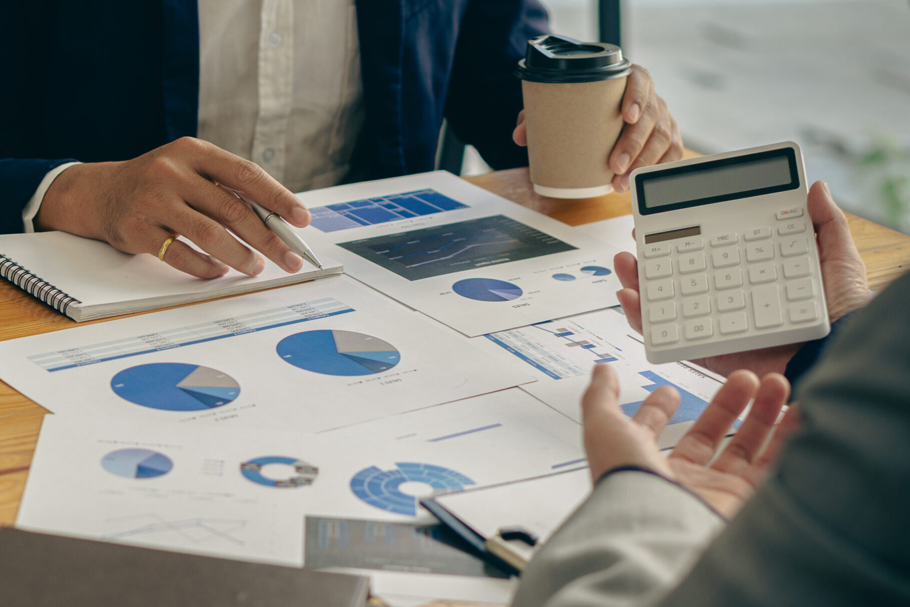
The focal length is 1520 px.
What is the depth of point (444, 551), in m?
0.80
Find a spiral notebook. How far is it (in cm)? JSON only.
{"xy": [112, 275], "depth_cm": 108.3}
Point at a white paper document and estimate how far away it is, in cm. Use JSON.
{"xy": [251, 360], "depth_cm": 96.5}
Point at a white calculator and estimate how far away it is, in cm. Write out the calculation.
Position in the image: (726, 254)
Endpoints: (721, 353), (732, 152)
Apparent size = √((732 − 721)² + (353 − 152)²) = 201 px
True size ≈ 13.2 cm
Distance from the camera = focal length × true size / apparent size = 1520 × 13.2 / 201 = 99.8 cm
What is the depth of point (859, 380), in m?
0.60
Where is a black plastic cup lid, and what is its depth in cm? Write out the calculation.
Position in the image: (571, 60)
Endpoints: (519, 60), (630, 62)
Apparent size = √((630 − 519)² + (62 − 60)²) = 111 px
True size ≈ 8.6 cm
Distance from the camera = focal length × true size / apparent size = 1520 × 8.6 / 111 = 117.8 cm
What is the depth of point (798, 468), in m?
0.61
